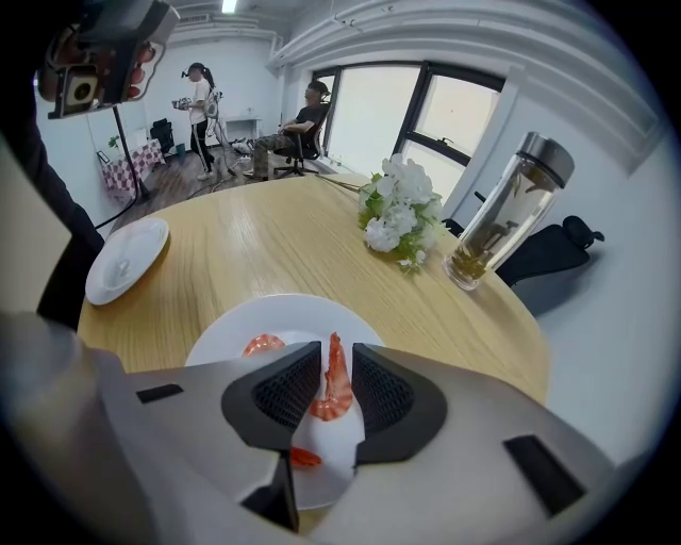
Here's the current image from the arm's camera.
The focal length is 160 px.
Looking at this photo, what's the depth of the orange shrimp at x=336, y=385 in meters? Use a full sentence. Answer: The z-distance from the camera to the orange shrimp at x=336, y=385 is 0.094 meters.
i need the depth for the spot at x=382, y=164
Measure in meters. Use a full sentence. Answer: The spot at x=382, y=164 has a depth from the camera of 0.172 meters.
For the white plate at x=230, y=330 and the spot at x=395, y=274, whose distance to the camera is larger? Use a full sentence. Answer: Of the white plate at x=230, y=330 and the spot at x=395, y=274, the one with the larger depth is the spot at x=395, y=274.
